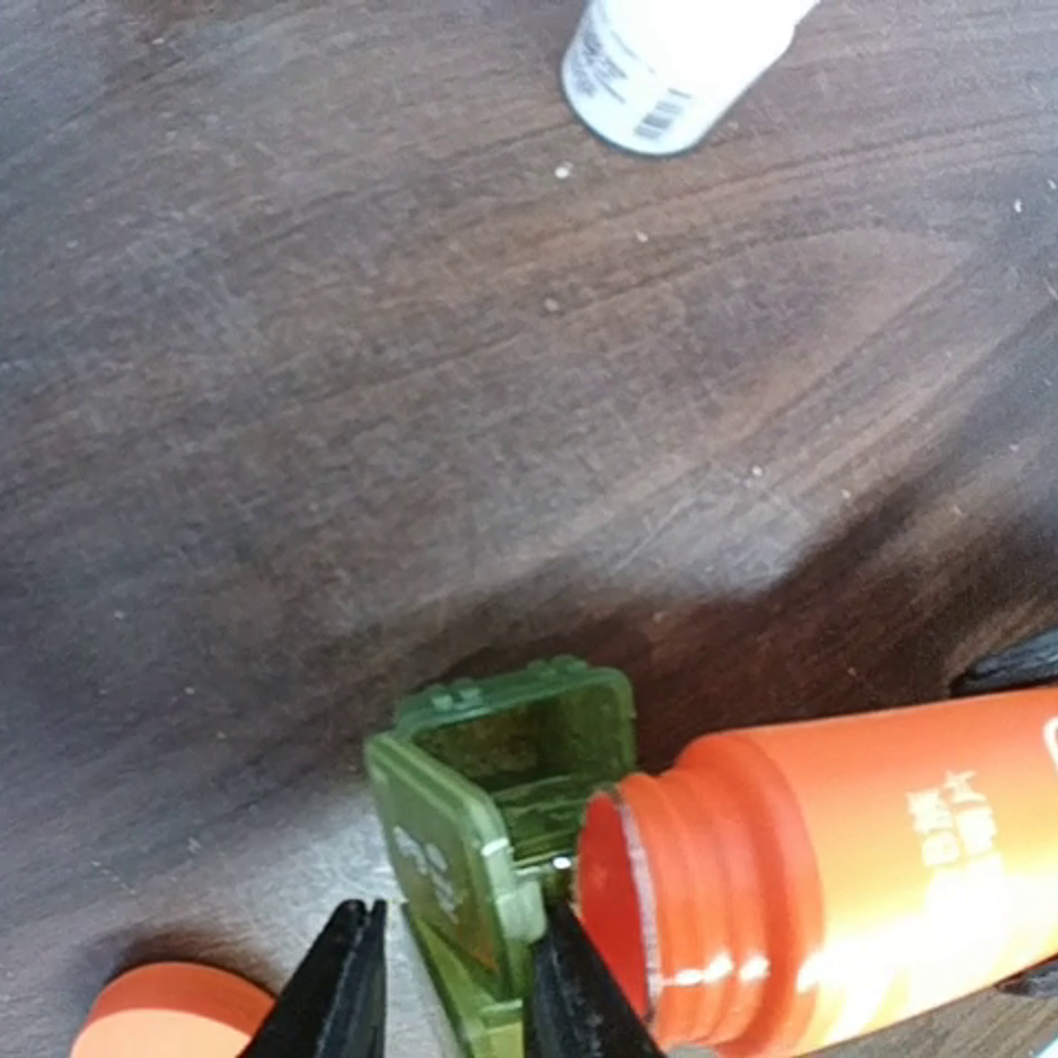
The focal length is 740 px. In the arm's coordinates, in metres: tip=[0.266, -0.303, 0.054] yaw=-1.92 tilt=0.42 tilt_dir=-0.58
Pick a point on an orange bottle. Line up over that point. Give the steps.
Orange bottle: pixel (821, 880)
Going straight down, the gripper lands at: (454, 935)
Offset right in the image: about 0.042 m
Offset up in the image: about 0.013 m
Image right, in the arm's axes = (cos(yaw), sin(yaw)) = (cos(-1.92), sin(-1.92)) = (-0.342, -0.940)
Image up, in the arm's axes = (-sin(yaw), cos(yaw)) = (0.940, -0.342)
Move = offset right * image right + offset up * image up = 0.042 * (-0.342, -0.940) + 0.013 * (0.940, -0.342) = (-0.002, -0.044) m
Target = tip + move = (0.266, -0.303) + (-0.002, -0.044) = (0.264, -0.347) m
Length of the move = sqrt((-0.002)^2 + (-0.044)^2) = 0.044 m
Lined up to begin with (within 0.02 m)? 0.044 >= 0.02, so no
